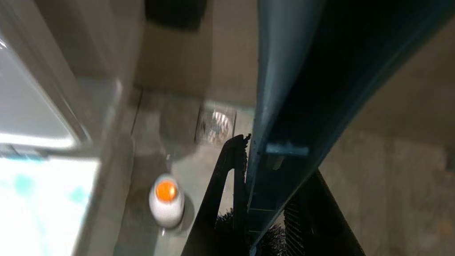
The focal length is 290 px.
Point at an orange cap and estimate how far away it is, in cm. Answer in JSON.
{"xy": [166, 188], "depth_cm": 46.8}
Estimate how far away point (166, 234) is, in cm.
64.7
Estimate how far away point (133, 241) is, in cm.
63.4
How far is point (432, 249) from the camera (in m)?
0.752
